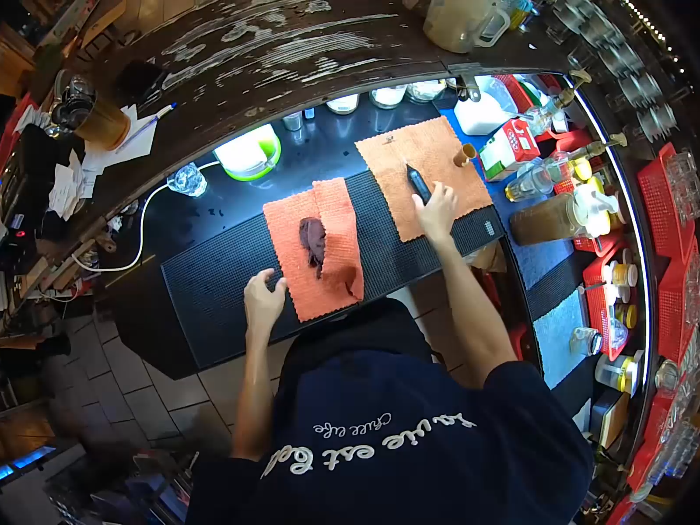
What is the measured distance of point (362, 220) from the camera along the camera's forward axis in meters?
0.637

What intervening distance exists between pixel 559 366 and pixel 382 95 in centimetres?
102.4

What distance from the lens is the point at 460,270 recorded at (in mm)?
461

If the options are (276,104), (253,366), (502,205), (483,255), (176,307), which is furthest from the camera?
(483,255)

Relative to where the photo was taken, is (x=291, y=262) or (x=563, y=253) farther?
(x=563, y=253)

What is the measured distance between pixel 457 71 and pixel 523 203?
0.511 metres

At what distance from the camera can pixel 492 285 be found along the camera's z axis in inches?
41.60

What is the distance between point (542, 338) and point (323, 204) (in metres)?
0.773

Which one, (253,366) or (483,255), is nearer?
(253,366)

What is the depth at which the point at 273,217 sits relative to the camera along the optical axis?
627 millimetres

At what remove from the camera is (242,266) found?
24.25 inches

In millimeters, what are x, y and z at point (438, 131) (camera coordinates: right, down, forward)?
(260, -375, 681)

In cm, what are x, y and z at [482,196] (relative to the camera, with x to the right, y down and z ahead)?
(36.5, -18.0, 66.0)

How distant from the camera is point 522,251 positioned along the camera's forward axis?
66.8cm

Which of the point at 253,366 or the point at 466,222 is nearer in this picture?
the point at 253,366

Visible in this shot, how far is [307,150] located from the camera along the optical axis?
0.657 meters

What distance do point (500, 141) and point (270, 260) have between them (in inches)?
25.48

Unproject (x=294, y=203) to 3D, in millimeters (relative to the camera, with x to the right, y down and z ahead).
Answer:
(-133, -143, 636)

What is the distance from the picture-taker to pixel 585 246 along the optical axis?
64.1 cm

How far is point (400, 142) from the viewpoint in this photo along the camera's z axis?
0.656 metres

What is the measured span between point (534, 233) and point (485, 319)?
35.5cm

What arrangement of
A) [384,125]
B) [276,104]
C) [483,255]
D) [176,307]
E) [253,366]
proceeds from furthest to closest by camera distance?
[483,255], [384,125], [176,307], [253,366], [276,104]

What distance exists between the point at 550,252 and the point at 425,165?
0.492 m
